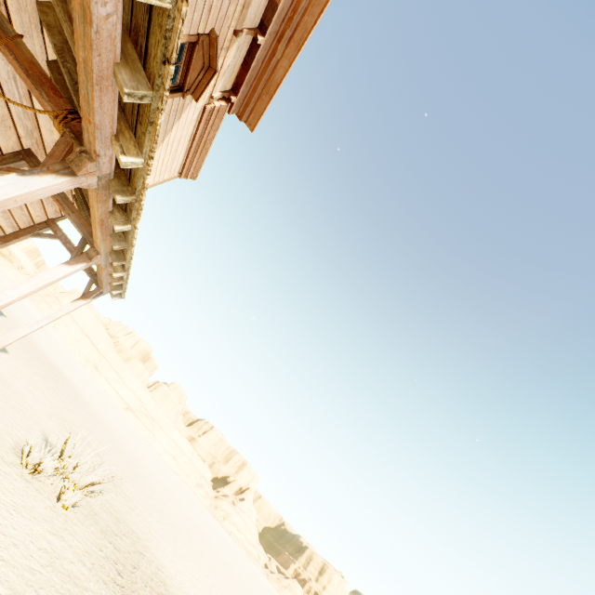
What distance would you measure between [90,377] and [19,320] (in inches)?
1796

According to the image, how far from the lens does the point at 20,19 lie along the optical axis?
3.16 meters

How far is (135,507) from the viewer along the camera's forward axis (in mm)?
12062

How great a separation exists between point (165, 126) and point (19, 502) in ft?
24.3

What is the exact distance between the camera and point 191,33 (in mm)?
4660

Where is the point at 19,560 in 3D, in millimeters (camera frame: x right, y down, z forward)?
(-3698, 3488, 3951)

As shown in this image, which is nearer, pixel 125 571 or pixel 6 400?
pixel 125 571

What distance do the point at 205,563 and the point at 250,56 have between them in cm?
2293

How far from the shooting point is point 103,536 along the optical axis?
6992mm

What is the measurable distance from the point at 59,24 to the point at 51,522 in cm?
761

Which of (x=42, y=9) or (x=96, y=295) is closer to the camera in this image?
(x=42, y=9)

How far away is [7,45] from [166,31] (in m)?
2.23

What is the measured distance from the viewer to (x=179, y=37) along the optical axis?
170 centimetres

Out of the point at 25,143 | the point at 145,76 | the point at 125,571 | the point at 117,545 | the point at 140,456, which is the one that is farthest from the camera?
the point at 140,456

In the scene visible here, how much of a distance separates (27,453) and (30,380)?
874cm

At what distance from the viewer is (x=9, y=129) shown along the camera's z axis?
4.18m

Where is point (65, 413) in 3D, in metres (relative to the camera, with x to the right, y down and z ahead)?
(-10.89, 5.43, 13.97)

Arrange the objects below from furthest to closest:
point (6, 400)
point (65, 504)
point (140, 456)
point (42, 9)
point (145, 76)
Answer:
point (140, 456)
point (6, 400)
point (65, 504)
point (42, 9)
point (145, 76)

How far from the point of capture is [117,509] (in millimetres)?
9688

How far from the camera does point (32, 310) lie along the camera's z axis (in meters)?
59.0

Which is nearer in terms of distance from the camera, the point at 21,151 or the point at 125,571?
the point at 21,151

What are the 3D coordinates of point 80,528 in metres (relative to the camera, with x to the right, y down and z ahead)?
(-4.56, 4.85, 6.25)

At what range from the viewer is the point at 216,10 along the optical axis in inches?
180
